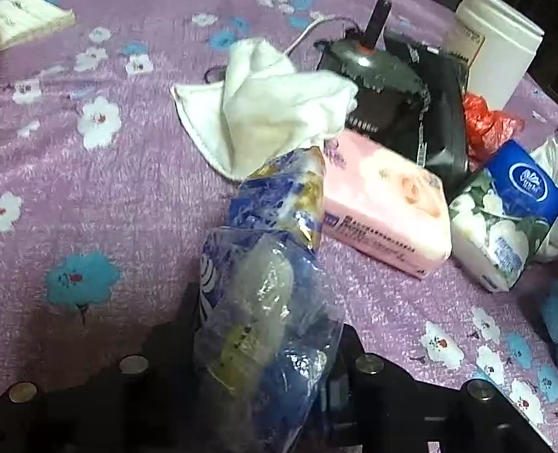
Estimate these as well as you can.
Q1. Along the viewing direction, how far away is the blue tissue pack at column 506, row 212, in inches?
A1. 7 inches.

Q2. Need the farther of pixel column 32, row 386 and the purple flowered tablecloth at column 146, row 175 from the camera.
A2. The purple flowered tablecloth at column 146, row 175.

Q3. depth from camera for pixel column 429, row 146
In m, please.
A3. 0.20 meters.

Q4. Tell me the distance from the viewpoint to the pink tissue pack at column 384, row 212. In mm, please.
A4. 152 millimeters.

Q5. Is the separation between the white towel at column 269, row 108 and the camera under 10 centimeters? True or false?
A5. False.

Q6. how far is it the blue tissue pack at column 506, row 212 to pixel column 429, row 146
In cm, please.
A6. 6 centimeters.

